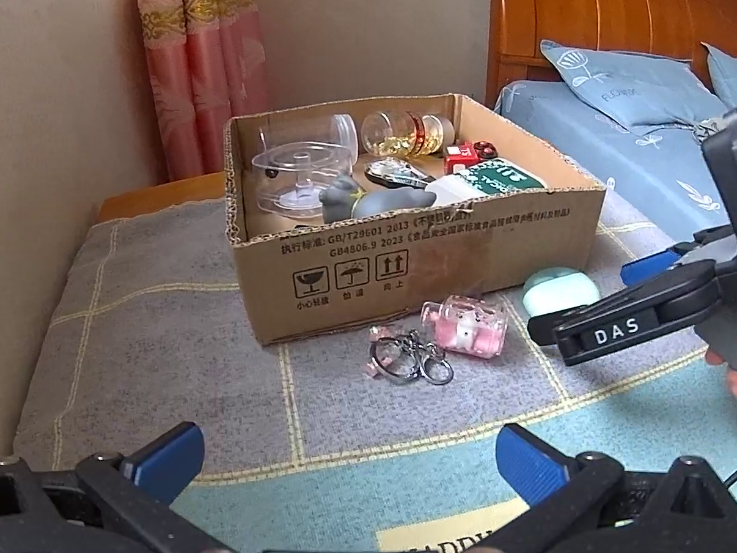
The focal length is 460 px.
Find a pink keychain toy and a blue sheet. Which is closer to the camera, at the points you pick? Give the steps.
Pink keychain toy: pixel (469, 326), depth ≈ 26.0 cm
Blue sheet: pixel (659, 172), depth ≈ 74.2 cm
Depths: 26.0 < 74.2
Closer: pink keychain toy
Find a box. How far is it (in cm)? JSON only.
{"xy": [316, 279], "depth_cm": 25.9}
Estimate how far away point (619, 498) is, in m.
0.081
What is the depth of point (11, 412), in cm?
24.6
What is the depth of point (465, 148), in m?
0.401
